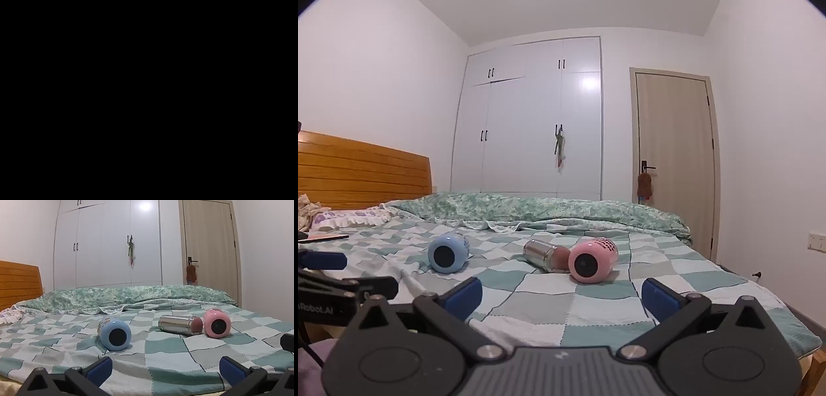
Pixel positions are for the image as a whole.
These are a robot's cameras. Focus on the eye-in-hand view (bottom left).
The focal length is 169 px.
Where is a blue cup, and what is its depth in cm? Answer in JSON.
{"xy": [115, 333], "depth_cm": 39.3}
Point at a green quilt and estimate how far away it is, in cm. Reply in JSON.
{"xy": [133, 298], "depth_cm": 115.8}
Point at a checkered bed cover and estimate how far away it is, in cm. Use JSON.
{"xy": [167, 346], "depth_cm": 41.5}
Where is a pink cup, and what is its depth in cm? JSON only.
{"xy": [217, 324], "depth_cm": 46.3}
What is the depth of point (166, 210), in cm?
216.2
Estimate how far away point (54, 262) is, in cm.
214.1
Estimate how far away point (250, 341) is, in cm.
40.3
